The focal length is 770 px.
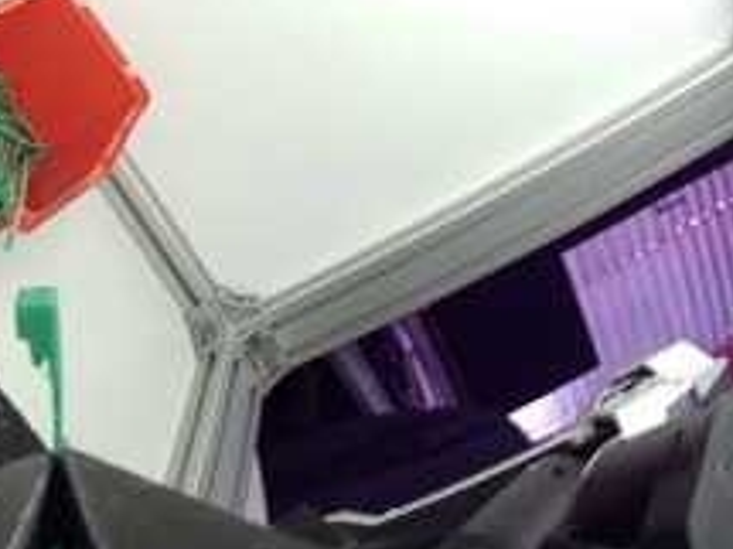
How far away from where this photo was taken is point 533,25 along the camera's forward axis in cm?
78.4

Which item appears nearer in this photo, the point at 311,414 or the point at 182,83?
the point at 182,83

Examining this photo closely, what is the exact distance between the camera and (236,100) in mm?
794

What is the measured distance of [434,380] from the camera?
2178 millimetres

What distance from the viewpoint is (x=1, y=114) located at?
57.9 centimetres

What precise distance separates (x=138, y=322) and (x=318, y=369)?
0.645 metres

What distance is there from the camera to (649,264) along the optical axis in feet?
9.412

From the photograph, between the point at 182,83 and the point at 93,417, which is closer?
the point at 93,417

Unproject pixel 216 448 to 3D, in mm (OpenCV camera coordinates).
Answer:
(-134, 161, 697)

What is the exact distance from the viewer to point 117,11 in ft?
2.425

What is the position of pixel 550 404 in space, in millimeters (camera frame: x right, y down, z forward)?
(727, 472, 2884)

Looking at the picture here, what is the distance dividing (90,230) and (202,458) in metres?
0.250

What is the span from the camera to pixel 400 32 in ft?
2.549

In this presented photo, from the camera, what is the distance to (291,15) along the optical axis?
0.760 m

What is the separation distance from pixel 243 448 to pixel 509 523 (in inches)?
21.33

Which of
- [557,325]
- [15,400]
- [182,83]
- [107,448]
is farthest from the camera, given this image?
[557,325]

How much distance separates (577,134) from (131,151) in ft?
1.631

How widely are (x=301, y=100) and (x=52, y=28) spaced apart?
0.276 m

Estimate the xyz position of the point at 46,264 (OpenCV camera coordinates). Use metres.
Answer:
(-0.268, -0.009, 0.609)

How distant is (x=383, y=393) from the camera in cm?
164.4

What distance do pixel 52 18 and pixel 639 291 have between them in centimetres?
269.4

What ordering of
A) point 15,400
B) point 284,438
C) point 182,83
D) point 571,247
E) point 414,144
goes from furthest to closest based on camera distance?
1. point 571,247
2. point 284,438
3. point 414,144
4. point 182,83
5. point 15,400
